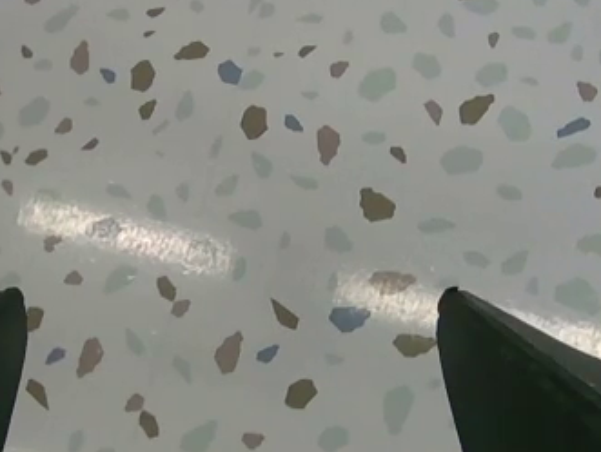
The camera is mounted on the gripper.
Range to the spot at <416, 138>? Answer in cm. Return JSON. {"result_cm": 36.0}
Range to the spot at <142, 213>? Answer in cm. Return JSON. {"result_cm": 36.9}
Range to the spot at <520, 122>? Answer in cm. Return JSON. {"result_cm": 35.6}
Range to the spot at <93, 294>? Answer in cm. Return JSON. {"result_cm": 36.1}
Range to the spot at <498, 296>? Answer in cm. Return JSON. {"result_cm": 33.6}
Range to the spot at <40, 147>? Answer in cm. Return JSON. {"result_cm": 38.6}
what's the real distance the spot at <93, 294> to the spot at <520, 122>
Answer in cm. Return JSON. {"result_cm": 22.9}
